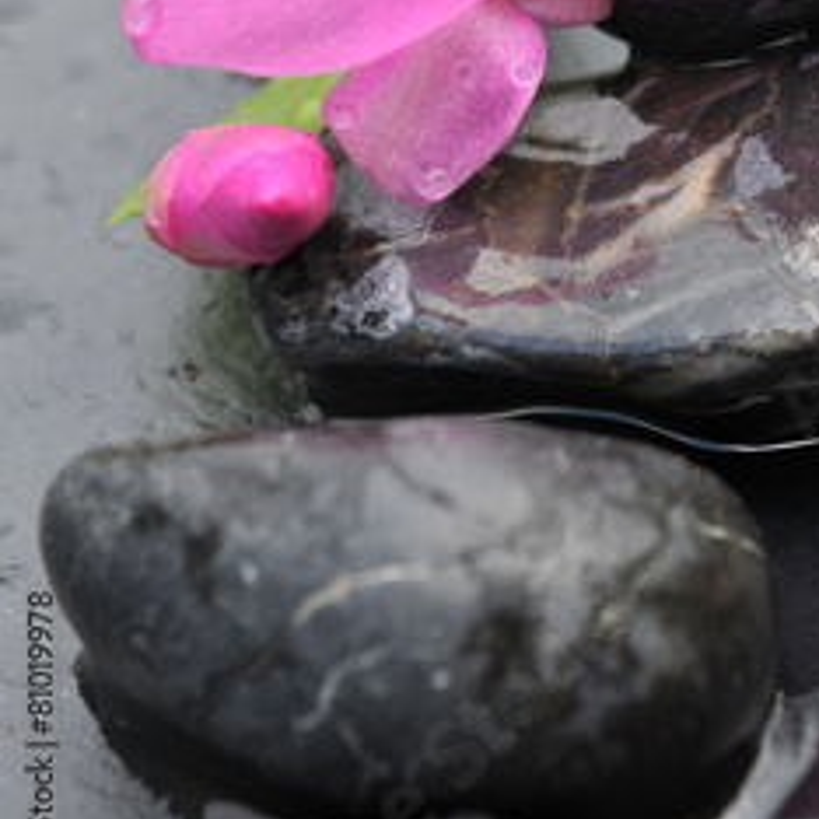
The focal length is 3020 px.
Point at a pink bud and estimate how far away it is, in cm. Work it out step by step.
Position in the image: (239, 194)
Opposite edges: (145, 215), (330, 173)
Size in pixels = √((330 - 145)² + (215 - 173)²) = 190 px
Physical size ≈ 1.3 cm
Depth = focal length × physical size / size in pixels = 3020 × 1.3 / 190 = 20.7 cm
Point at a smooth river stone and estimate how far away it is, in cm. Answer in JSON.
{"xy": [663, 257], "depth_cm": 20.7}
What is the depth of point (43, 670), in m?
0.206
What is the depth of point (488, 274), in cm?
20.8
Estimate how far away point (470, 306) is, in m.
0.207
